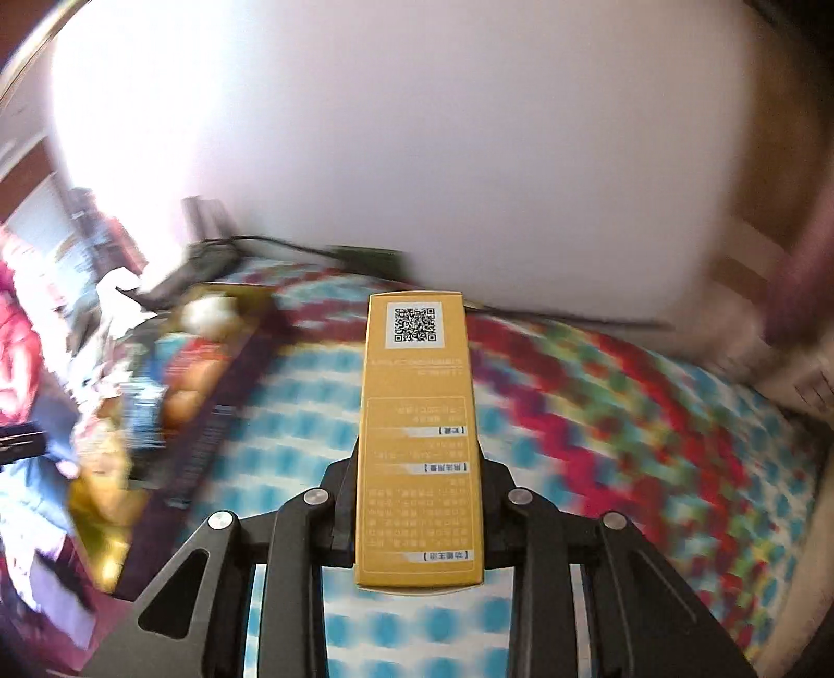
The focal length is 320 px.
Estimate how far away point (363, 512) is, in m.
0.070
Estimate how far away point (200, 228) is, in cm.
39.8
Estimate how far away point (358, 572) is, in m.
0.061
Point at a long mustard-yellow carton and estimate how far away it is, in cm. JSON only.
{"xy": [417, 444], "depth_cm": 7.9}
